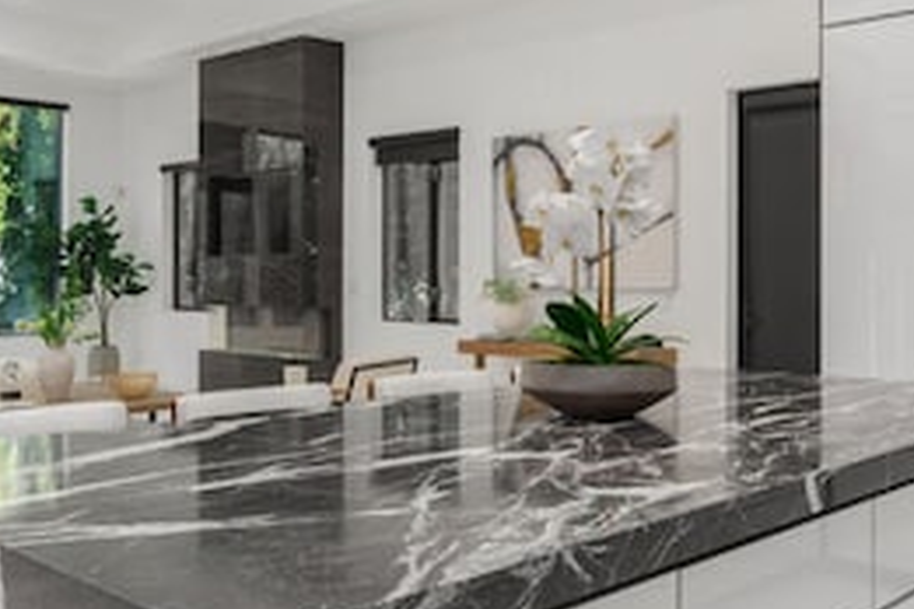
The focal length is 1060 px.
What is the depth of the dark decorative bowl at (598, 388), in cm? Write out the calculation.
Edges: (519, 387), (676, 387)
Real span ≈ 29.6 cm
Apparent span = 676 - 519 = 157 px
Distance from the camera = focal length × real span / apparent span = 1060 × 29.6 / 157 = 199.8 cm
